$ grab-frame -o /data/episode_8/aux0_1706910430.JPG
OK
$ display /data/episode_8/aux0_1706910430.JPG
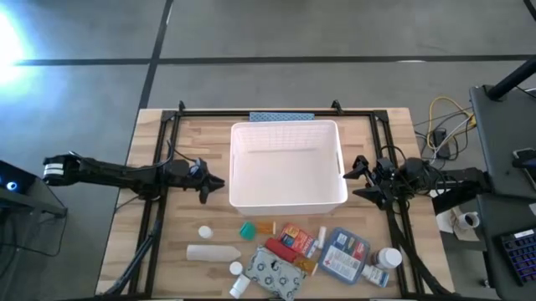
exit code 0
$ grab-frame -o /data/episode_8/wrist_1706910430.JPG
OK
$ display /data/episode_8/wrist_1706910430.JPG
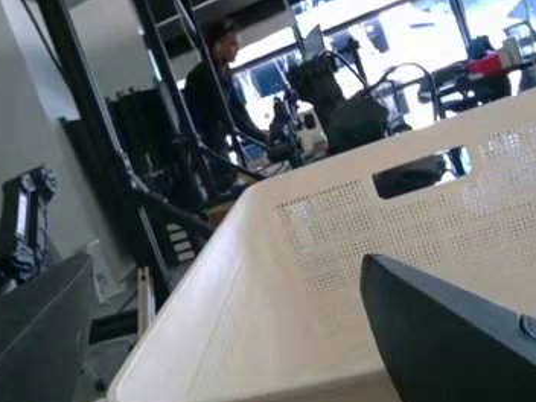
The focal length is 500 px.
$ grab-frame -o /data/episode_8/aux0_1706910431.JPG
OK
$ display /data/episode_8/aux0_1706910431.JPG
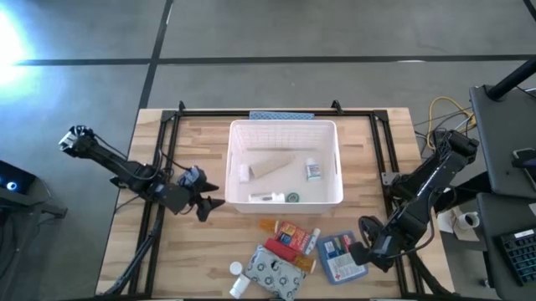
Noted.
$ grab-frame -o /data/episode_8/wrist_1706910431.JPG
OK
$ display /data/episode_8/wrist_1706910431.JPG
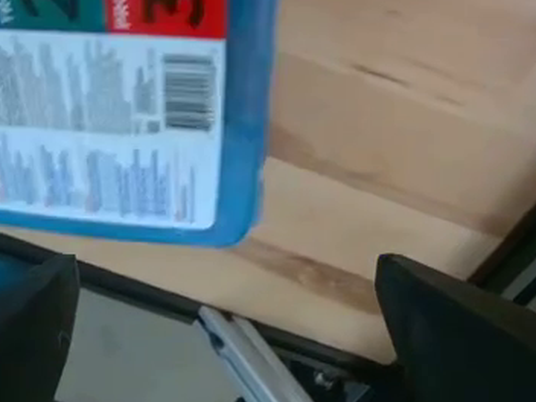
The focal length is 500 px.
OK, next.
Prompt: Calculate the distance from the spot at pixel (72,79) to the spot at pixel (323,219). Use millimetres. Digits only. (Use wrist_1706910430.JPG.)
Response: 482

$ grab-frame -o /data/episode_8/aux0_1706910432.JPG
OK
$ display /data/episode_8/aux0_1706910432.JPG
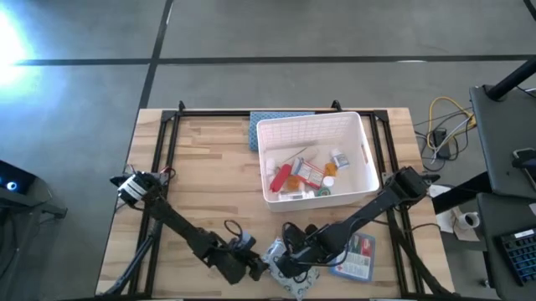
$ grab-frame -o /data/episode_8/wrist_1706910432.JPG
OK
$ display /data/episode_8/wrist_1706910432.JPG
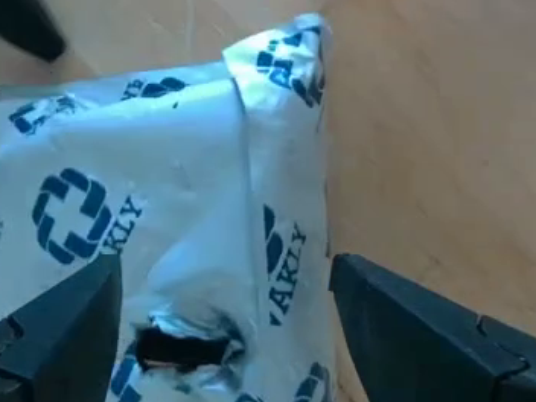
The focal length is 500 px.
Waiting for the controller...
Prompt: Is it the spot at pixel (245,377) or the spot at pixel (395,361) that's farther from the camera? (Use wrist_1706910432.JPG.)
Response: spot at pixel (245,377)

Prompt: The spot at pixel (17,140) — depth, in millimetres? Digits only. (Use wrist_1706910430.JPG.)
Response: 3619

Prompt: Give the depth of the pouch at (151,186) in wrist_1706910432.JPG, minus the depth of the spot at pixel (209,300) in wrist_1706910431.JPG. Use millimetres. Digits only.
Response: -150

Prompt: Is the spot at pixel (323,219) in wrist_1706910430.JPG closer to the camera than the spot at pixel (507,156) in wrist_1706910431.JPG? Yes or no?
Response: no

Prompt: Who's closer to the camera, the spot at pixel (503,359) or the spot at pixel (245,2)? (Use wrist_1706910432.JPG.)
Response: spot at pixel (503,359)

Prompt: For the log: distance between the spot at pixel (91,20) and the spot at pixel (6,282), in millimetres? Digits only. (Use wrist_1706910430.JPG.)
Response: 3666

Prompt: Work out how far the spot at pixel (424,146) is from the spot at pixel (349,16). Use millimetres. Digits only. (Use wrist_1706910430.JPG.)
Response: 4168

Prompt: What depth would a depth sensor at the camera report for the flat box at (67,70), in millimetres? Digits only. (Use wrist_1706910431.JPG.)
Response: 151

